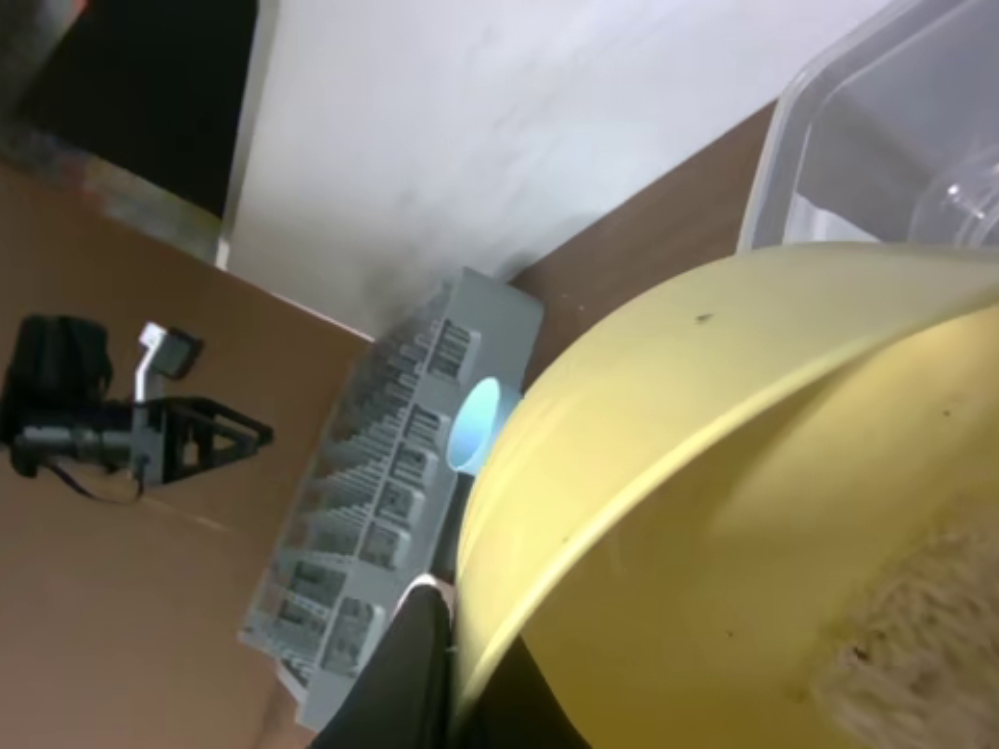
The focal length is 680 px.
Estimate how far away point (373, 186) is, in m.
0.803
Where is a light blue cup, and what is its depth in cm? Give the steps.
Pixel: (492, 398)
Opposite edges: (452, 469), (501, 384)
Span in pixels = sqrt((501 - 452)^2 + (469 - 384)^2) = 98 px
Actual span: about 7.6 cm
Depth = focal length * actual span / span in pixels = 680 * 7.6 / 98 = 52.7 cm
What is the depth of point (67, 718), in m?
0.986
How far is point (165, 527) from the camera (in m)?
1.085
